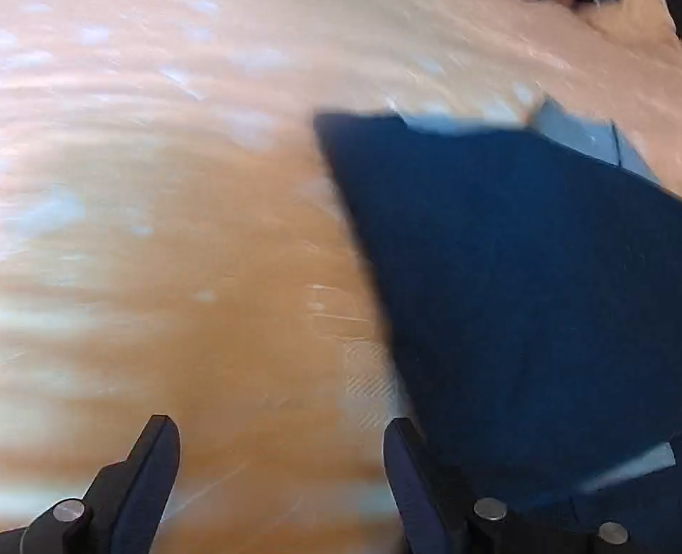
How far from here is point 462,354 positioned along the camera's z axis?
165 mm

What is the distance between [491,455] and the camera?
0.14 meters

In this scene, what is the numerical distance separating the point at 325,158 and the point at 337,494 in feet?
0.56

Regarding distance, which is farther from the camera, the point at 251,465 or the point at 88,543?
the point at 251,465

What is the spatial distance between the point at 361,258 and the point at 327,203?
0.117 feet

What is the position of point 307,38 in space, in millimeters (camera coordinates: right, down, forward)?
(-24, -216, 352)

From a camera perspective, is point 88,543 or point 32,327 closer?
point 88,543

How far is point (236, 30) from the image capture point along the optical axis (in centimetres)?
33.9

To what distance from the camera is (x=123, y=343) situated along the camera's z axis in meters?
0.14

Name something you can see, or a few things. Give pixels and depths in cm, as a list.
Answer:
- orange bedspread (77,238): 15.9 cm
- navy blue garment (561,295): 19.2 cm

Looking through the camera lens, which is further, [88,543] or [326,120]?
[326,120]

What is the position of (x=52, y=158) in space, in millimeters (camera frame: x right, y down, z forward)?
(-147, -66, 186)

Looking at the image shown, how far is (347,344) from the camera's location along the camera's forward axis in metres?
0.16

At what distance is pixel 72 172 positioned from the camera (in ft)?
0.60

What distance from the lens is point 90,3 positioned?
0.34 meters

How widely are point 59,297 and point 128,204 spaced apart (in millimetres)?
56

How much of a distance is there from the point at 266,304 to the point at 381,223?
0.234ft

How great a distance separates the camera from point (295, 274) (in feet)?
0.57
